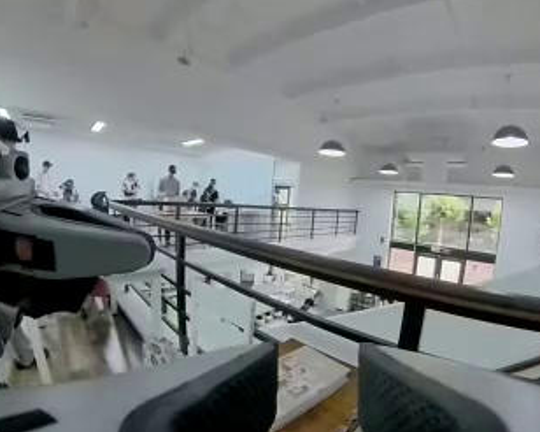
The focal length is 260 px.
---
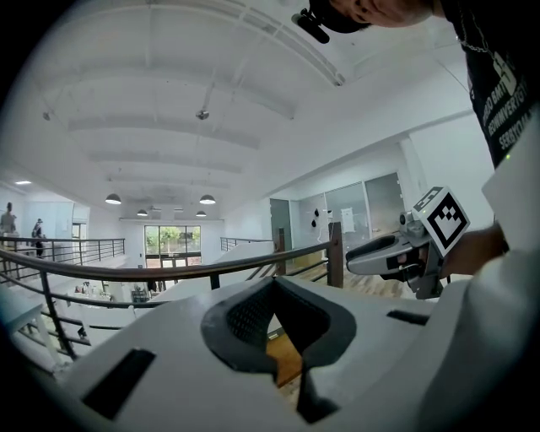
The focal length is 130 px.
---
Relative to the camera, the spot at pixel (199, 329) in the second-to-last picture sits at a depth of 1.15 m.
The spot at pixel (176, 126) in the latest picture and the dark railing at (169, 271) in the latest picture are 3.57 m apart.
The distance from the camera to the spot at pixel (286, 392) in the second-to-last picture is 0.56 m.
